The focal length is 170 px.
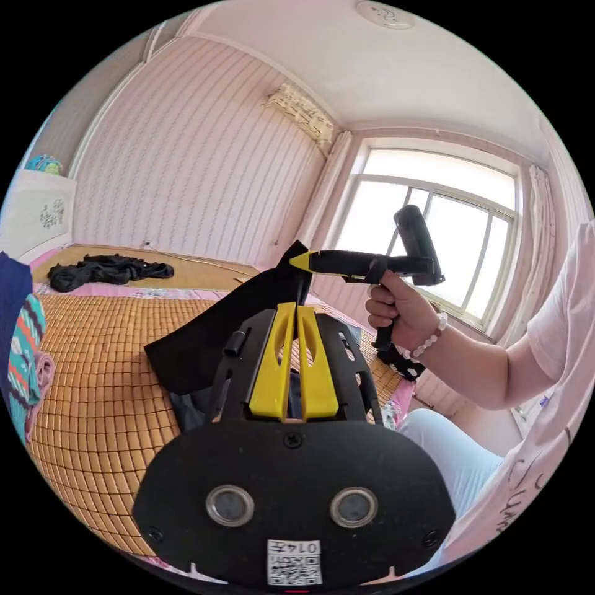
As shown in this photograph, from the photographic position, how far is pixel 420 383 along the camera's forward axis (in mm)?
1532

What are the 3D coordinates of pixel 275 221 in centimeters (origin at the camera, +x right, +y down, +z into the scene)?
(-32.2, -110.4, 218.7)

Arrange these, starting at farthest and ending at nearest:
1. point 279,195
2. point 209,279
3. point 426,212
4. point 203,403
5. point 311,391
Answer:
point 279,195 → point 426,212 → point 209,279 → point 203,403 → point 311,391

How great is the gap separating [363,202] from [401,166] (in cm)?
81.3

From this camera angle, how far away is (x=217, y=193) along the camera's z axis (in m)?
1.538

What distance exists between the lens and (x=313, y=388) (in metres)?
0.069

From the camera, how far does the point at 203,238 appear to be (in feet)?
5.516

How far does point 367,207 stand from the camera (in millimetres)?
2113

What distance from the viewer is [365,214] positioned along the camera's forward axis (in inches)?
84.07

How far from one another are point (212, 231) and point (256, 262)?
2.418ft

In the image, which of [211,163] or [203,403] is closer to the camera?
[203,403]

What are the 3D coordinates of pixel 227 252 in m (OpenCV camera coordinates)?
(-0.865, -0.615, 1.949)

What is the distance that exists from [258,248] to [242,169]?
1024 mm

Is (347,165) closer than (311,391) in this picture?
No

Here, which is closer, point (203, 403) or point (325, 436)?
point (325, 436)

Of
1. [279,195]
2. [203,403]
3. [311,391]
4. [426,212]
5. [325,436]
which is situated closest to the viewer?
[325,436]

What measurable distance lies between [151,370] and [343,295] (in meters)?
2.050

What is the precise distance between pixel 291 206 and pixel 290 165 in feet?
1.878

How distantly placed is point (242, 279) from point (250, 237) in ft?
2.805

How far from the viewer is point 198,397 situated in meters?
0.341

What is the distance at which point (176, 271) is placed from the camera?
1.089 m

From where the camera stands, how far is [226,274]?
1.440 m

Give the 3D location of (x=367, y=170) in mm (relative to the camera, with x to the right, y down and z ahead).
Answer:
(1038, -2037, 2081)
